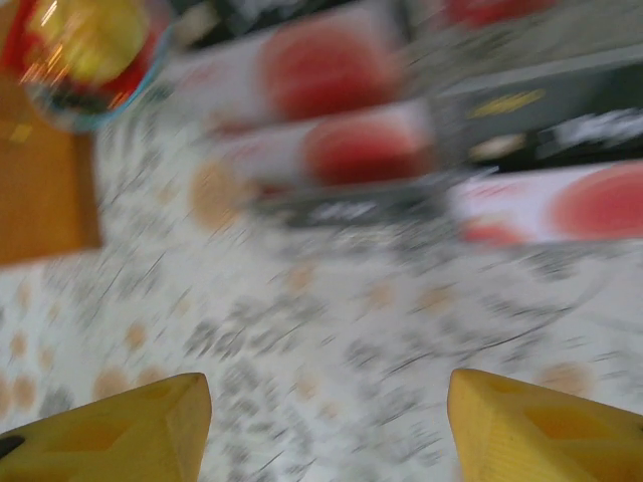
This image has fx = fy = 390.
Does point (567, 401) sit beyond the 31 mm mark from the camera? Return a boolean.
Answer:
true
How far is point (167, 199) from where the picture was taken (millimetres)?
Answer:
about 266 mm
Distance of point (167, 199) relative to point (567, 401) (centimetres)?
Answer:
about 25.4 cm
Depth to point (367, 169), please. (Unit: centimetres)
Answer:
about 16.1 cm
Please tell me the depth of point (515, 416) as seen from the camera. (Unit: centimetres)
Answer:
about 6.7 cm
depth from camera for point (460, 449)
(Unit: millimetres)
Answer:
about 87 mm
